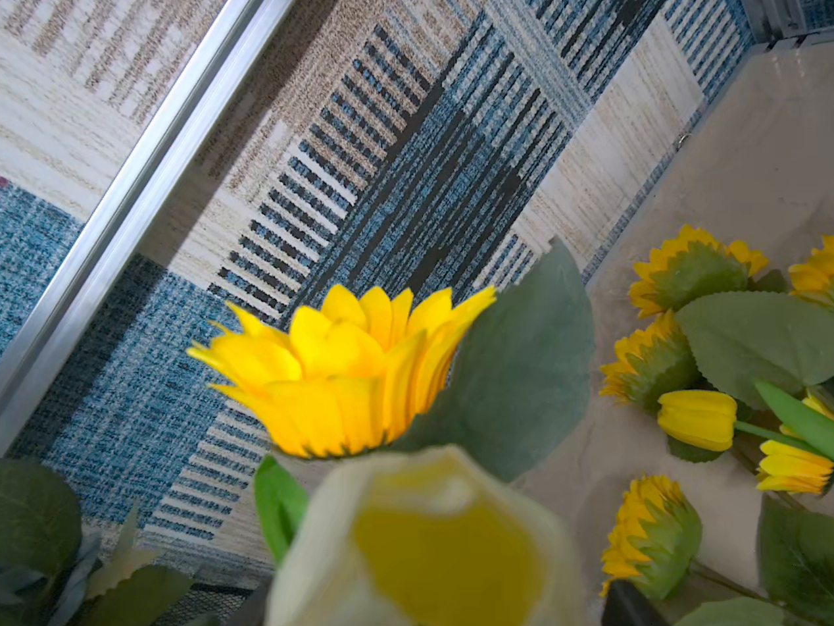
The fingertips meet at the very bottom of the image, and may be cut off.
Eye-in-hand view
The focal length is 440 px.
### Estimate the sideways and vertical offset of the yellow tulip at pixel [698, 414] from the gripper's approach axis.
right by 14.7 centimetres / down by 6.7 centimetres

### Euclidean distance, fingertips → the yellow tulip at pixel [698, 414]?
23.1 centimetres

